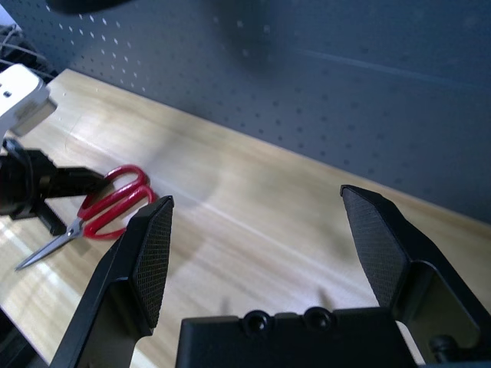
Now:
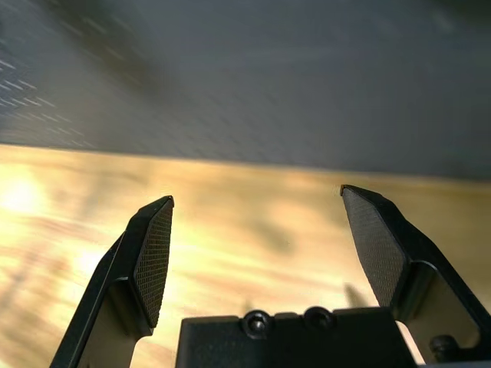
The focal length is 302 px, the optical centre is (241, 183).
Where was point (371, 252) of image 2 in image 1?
on the gripper
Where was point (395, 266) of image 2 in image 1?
on the gripper
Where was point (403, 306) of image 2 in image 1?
on the gripper
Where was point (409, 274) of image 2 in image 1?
on the gripper
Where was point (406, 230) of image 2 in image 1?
on the gripper
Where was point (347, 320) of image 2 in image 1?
on the gripper
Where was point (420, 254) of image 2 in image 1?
on the gripper
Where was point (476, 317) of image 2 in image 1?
on the gripper
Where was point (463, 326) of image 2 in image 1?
on the gripper
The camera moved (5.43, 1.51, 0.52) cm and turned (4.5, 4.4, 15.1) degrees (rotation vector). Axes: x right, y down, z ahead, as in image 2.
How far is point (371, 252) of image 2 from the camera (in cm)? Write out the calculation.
In image 1: it moves with the camera, so can't triangulate
Depth by eye ≈ 10.0 cm
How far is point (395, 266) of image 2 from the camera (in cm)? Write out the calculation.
In image 1: it moves with the camera, so can't triangulate
Depth by eye ≈ 8.3 cm
